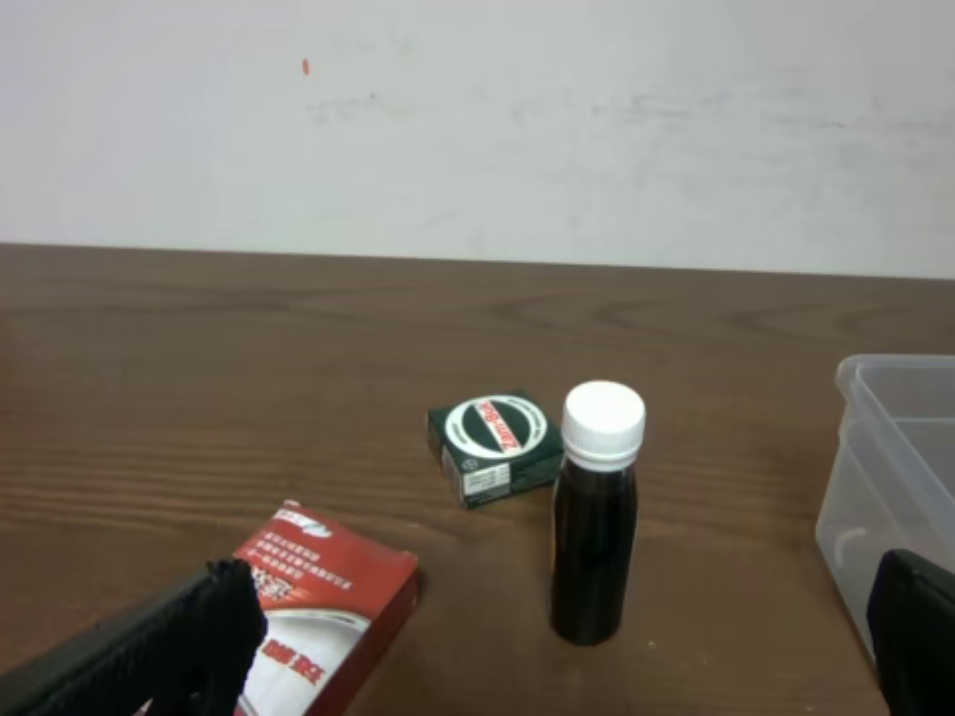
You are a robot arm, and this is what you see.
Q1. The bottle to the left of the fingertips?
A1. no

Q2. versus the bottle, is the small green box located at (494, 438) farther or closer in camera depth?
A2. farther

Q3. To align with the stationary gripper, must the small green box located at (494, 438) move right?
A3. yes

